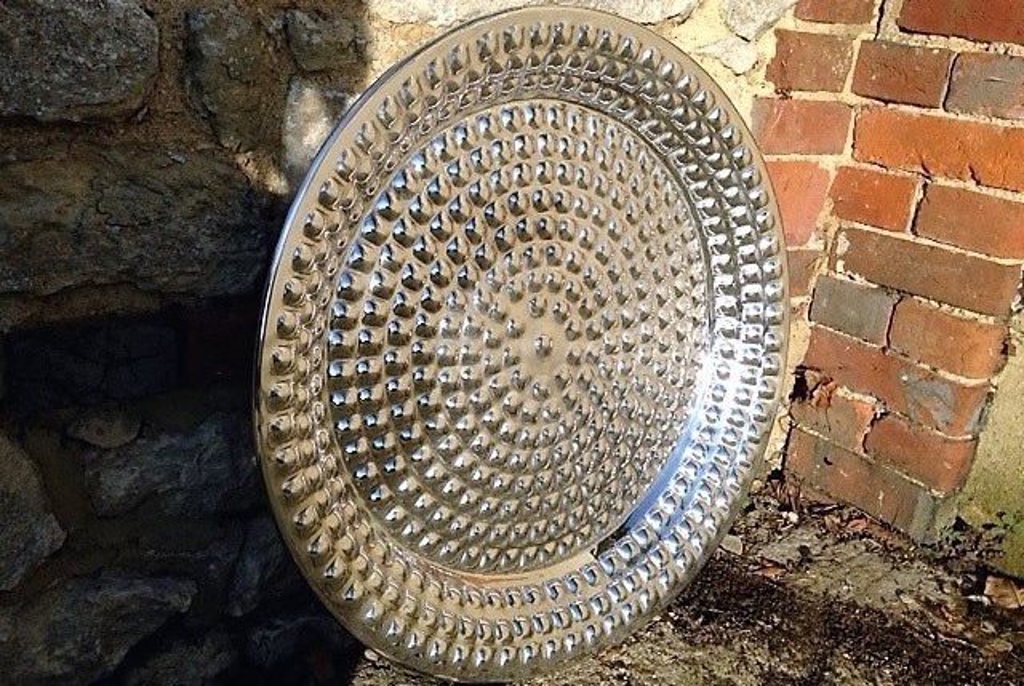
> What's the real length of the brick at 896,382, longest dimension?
21.2 cm
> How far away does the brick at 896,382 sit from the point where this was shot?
181.6 cm
